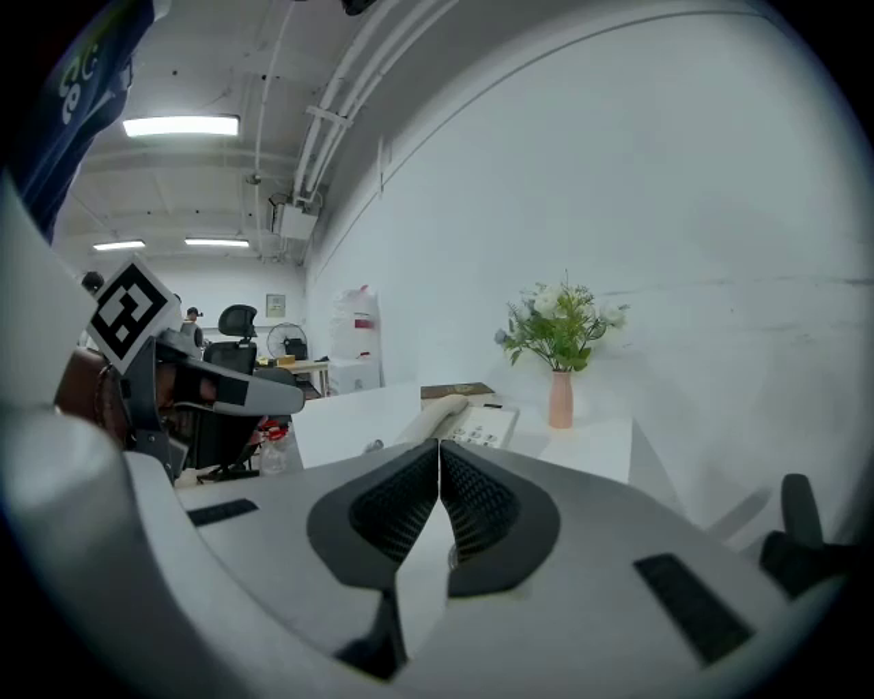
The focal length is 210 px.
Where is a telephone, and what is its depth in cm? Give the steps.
Location: (451, 418)
Edges: (415, 418), (515, 423)
Size in pixels = √((515 - 415)² + (423 - 418)²) = 100 px
Actual size ≈ 17.9 cm
Depth = focal length · actual size / size in pixels = 210 · 17.9 / 100 = 37.6 cm
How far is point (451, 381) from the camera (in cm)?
87.2
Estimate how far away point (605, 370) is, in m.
0.44
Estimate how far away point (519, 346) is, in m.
0.48
